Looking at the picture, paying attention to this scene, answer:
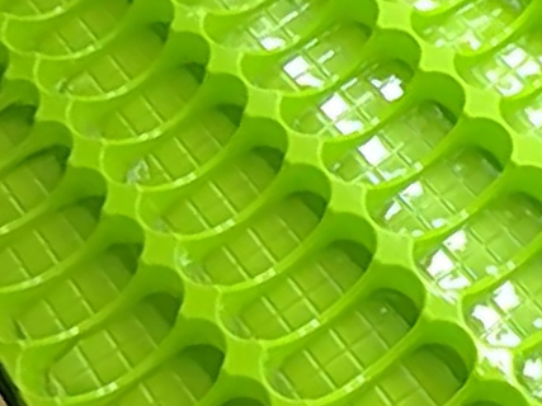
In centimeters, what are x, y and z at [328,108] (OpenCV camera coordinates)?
(2.8, -4.6, 45.7)

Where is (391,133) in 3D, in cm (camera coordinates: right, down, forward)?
(5.8, -3.3, 44.8)

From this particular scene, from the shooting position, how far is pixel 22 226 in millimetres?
441

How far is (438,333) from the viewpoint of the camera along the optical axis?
0.377 metres

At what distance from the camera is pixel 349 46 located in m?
0.466

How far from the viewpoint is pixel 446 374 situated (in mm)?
386

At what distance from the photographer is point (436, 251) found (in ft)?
1.348

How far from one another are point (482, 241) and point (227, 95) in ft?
0.451

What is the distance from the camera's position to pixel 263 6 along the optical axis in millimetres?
483

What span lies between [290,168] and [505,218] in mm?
99

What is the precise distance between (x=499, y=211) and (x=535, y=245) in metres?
0.026

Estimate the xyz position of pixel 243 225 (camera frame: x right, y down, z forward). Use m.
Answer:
(-0.012, 0.010, 0.428)

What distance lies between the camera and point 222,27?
467mm

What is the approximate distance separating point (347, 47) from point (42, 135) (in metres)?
0.151

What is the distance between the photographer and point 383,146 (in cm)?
45.0

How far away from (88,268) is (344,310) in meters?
0.117

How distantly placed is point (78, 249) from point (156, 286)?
0.040 m

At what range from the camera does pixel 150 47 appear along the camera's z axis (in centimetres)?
47.3
